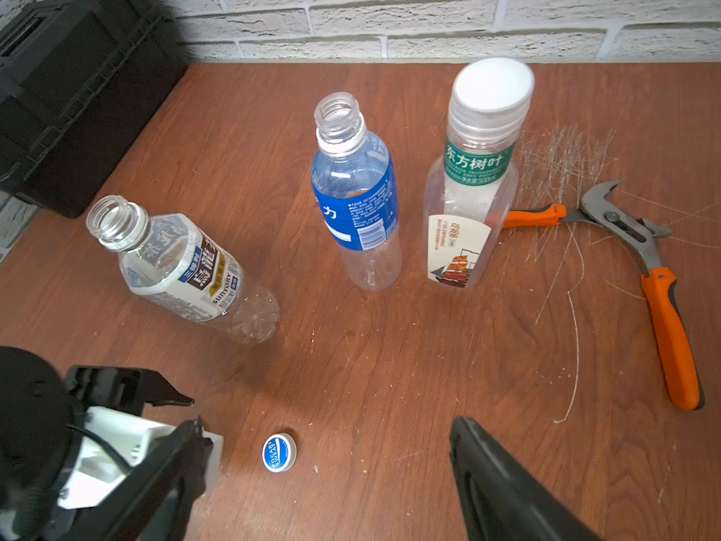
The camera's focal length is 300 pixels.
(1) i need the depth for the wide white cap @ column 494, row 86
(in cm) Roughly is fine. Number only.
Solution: 17
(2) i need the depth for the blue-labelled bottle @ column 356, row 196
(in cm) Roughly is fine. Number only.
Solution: 20
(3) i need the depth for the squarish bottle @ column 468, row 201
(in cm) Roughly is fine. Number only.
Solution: 21
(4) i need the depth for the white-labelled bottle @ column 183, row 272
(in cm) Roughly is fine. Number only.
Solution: 20
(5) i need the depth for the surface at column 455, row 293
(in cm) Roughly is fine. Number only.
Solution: 33
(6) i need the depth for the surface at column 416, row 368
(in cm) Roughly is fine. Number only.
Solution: 31
